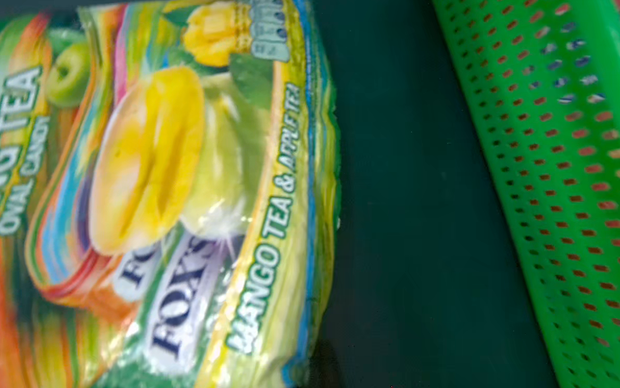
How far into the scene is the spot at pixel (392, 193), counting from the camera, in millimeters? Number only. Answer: 208
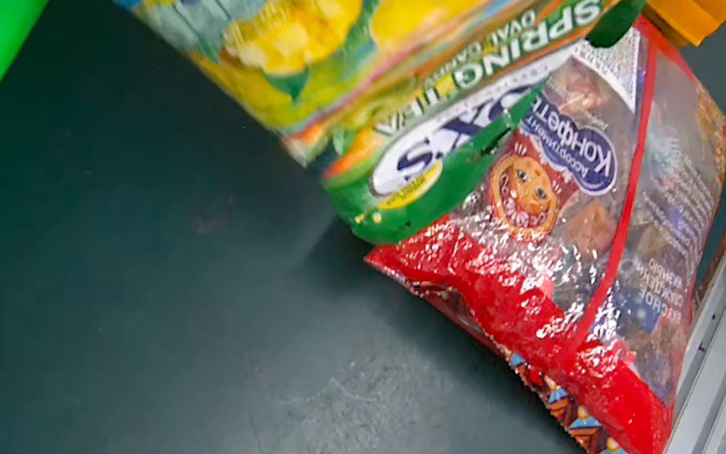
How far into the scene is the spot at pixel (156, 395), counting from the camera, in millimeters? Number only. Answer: 236
